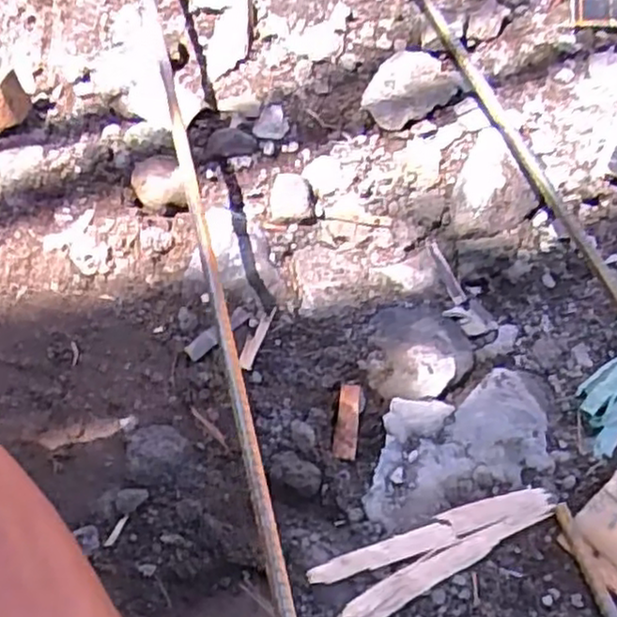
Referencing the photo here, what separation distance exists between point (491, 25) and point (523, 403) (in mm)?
367

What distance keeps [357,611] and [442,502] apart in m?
0.094

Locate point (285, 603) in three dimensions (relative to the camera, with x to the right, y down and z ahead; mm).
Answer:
(-12, 149, 366)

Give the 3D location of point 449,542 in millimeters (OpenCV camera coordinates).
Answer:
(94, 156, 483)

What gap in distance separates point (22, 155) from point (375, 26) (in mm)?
357

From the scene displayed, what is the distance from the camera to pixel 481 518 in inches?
19.34

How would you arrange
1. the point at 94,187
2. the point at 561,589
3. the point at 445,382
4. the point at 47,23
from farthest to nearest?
the point at 47,23
the point at 94,187
the point at 445,382
the point at 561,589

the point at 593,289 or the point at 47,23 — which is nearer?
the point at 593,289

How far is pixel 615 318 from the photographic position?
56.1cm

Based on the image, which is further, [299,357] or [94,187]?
[94,187]

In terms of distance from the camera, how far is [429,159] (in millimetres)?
633

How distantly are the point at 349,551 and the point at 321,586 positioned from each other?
2.9 centimetres

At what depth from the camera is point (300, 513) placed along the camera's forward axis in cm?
50.4

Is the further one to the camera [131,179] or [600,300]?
[131,179]

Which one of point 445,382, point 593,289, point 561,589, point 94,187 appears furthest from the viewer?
point 94,187

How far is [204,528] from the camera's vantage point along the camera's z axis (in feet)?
1.626

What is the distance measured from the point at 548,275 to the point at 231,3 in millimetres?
420

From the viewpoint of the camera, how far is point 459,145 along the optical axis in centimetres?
63.3

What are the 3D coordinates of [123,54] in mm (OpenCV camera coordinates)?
(-183, -250, 714)

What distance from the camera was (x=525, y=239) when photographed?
58.8 centimetres

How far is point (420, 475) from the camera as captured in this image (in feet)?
1.668

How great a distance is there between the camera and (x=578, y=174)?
23.99 inches

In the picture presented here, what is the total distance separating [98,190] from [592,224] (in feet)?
1.392
